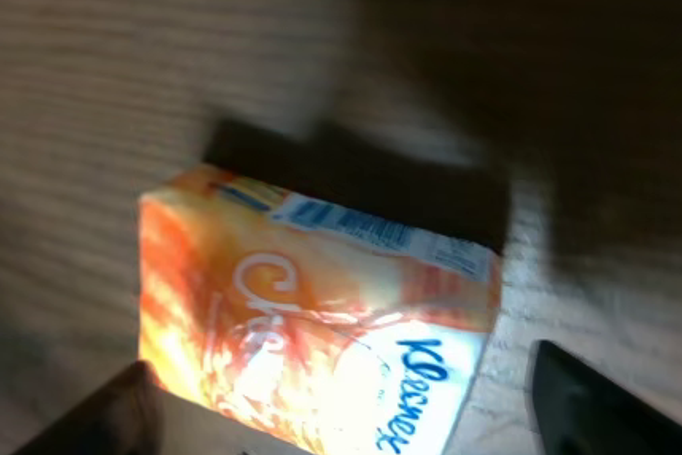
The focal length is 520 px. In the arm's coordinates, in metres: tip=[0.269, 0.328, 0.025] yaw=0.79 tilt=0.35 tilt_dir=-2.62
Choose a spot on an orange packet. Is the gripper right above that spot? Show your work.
Orange packet: at (318, 307)
Spot straight below the gripper: (336, 382)
Error right in the picture ≈ -0.004 m
Error up in the picture ≈ 0.016 m
Picture right, in the arm's axes = (cos(yaw), sin(yaw)) = (cos(0.79), sin(0.79)) = (0.704, 0.710)
Picture up, in the arm's axes = (-sin(yaw), cos(yaw)) = (-0.710, 0.704)
Move = error right · picture right + error up · picture up = -0.004 · (0.704, 0.710) + 0.016 · (-0.710, 0.704) = (-0.014, 0.008) m
Goal = tip + move = (0.269, 0.328) + (-0.014, 0.008) = (0.255, 0.336) m
Length of the move = √((-0.014)² + 0.008²) = 0.016 m
Lined up (within 0.02 m)? 0.016 < 0.02, so yes
